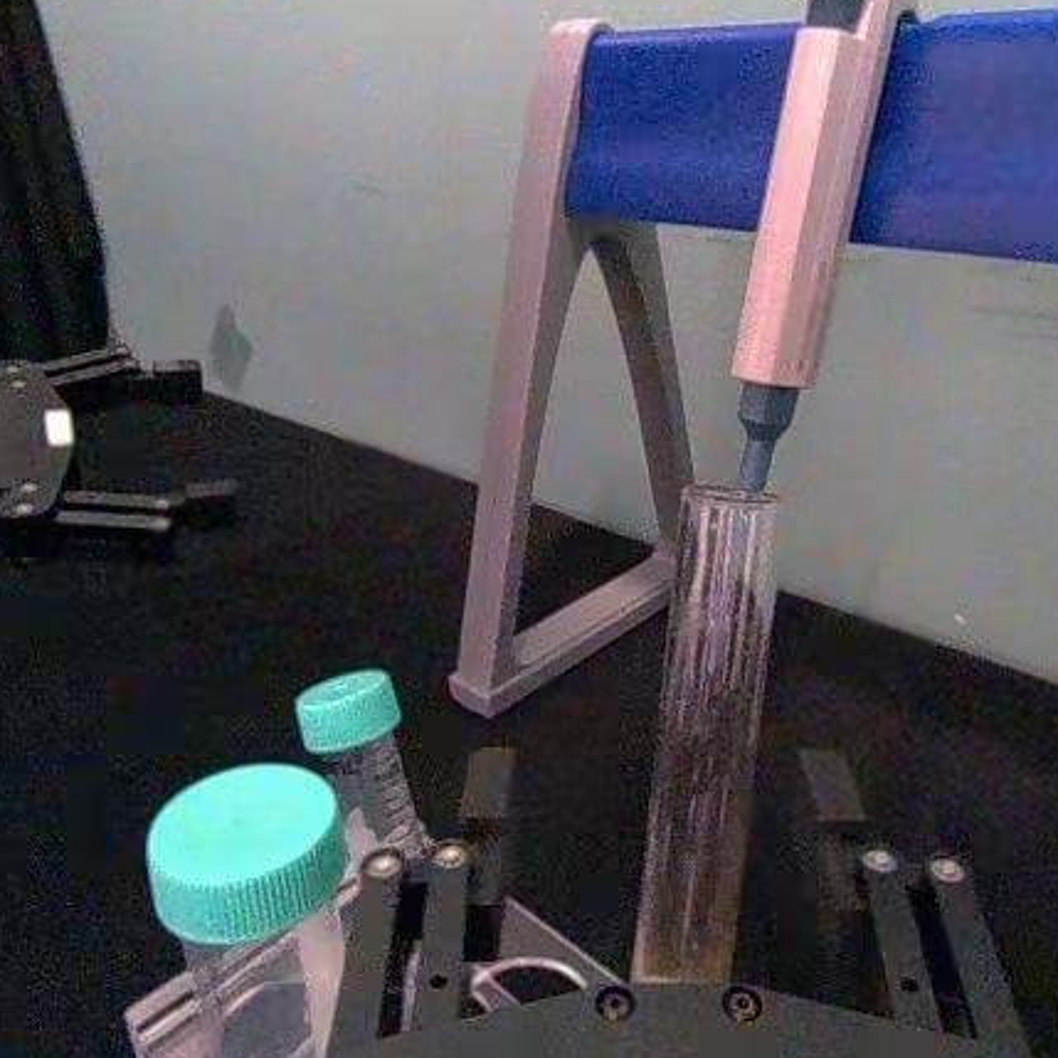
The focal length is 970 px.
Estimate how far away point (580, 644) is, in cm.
44.3
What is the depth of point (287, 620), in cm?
48.2
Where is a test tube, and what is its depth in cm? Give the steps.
Location: (721, 625)
Edge pixels: (659, 732), (755, 742)
Size in the image = √((755 - 659)² + (742 - 732)²) = 97 px
Real size ≈ 1.6 cm
Distance from the camera = focal length × real size / size in the image = 970 × 1.6 / 97 = 16.0 cm
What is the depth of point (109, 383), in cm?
38.3
